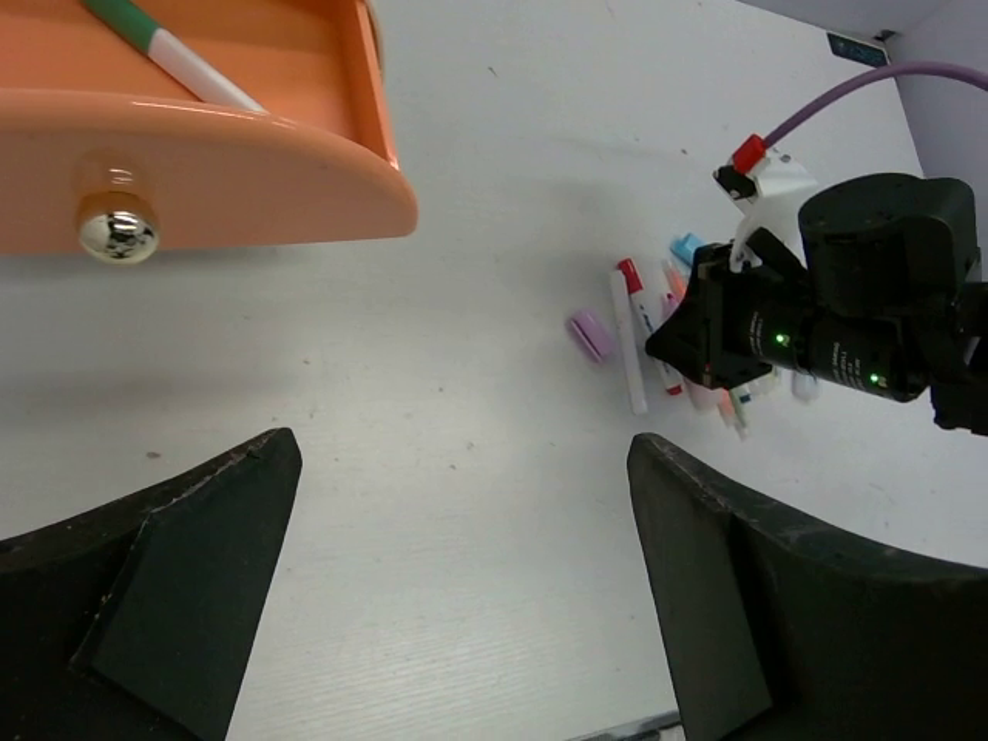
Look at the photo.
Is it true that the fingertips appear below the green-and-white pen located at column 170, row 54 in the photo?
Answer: Yes.
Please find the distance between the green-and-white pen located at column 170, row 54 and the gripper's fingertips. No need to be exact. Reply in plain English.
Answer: Estimated at 0.19 meters.
